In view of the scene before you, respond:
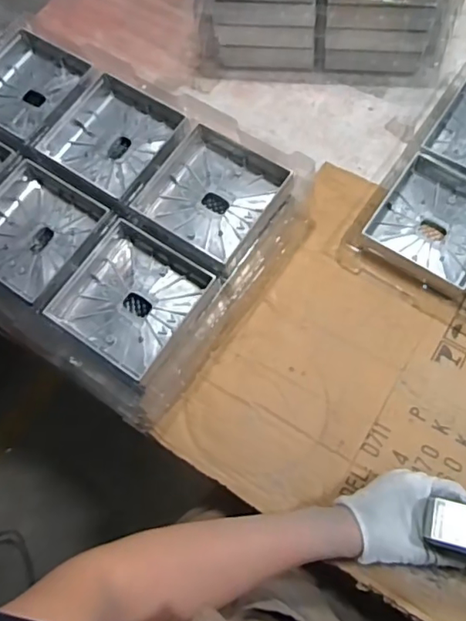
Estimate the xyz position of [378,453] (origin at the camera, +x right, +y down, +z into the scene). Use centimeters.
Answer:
(16.2, 15.9, 58.7)

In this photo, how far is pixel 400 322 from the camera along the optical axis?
63.1cm

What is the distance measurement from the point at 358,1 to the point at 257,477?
58.4cm

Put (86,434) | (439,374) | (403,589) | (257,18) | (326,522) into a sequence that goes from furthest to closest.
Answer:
1. (86,434)
2. (257,18)
3. (439,374)
4. (403,589)
5. (326,522)

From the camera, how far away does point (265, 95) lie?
2.572ft

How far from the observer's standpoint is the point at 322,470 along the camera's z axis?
59.1 cm

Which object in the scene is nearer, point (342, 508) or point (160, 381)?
point (342, 508)

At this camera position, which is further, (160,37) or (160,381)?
(160,37)

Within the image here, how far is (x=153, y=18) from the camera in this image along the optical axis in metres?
0.851

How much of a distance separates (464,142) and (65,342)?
573 millimetres

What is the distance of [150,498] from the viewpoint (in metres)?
1.405

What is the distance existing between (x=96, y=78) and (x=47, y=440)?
979 millimetres

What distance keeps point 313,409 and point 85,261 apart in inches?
12.09

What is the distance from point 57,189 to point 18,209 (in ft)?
0.176

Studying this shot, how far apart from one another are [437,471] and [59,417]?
103.5cm

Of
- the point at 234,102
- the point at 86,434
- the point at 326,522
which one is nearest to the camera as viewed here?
the point at 326,522

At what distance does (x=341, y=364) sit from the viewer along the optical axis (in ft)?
2.041

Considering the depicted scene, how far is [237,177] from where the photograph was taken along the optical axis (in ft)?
2.072

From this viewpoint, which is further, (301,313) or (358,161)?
(358,161)

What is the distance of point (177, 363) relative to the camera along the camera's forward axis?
569 millimetres

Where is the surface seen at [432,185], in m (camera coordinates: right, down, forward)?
(0.257, -0.161, 0.679)

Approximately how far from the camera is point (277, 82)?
2.598 ft

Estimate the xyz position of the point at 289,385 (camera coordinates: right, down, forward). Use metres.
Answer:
(0.067, 0.088, 0.622)
